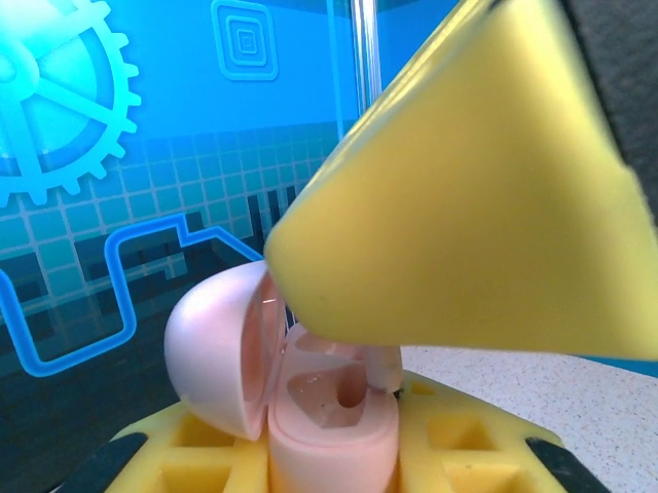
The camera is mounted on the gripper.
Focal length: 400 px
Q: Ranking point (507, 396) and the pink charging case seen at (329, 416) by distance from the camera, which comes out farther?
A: Point (507, 396).
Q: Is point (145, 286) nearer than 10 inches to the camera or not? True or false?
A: False.
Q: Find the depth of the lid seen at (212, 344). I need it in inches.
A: 2.5 inches.
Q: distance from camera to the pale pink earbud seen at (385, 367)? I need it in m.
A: 0.070 meters.
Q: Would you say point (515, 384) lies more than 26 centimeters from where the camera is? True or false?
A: True.
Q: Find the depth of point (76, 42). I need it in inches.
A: 18.3 inches.
